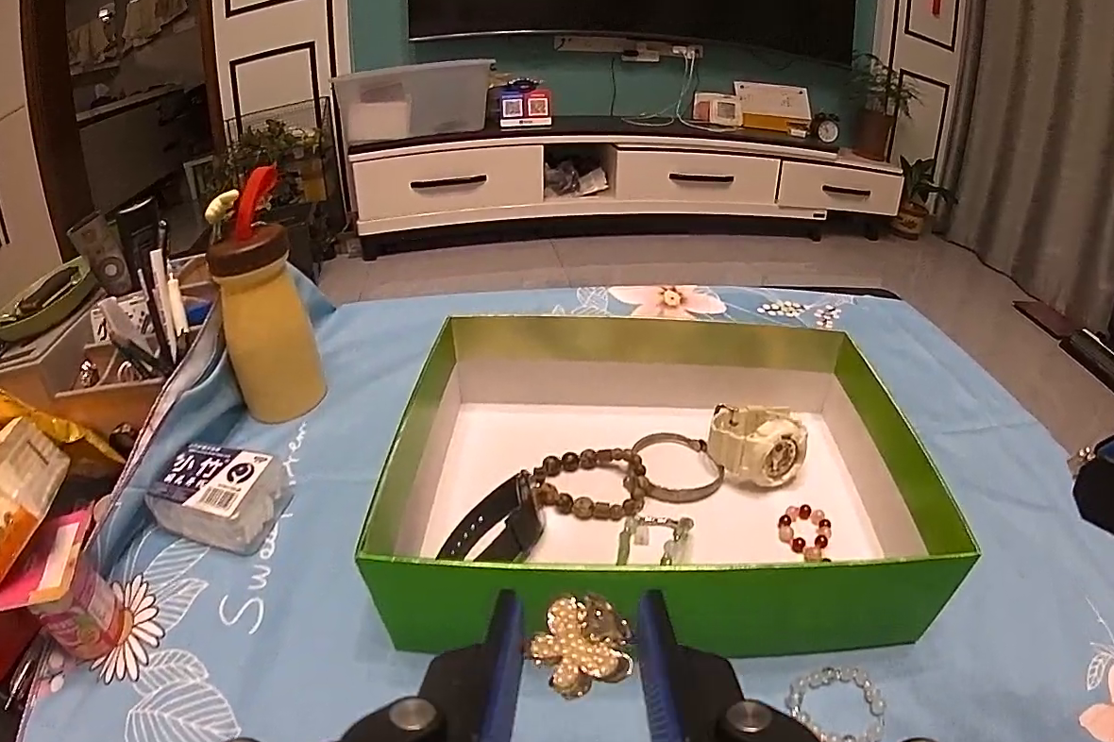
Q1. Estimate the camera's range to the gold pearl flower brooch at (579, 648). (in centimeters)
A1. 11.6

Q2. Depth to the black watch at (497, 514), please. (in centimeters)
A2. 30.4

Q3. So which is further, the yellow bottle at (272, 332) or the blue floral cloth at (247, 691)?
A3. yellow bottle

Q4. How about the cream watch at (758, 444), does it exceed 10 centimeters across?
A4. nope

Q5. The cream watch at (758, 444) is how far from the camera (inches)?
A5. 13.0

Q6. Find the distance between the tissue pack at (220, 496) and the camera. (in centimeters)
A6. 29.5

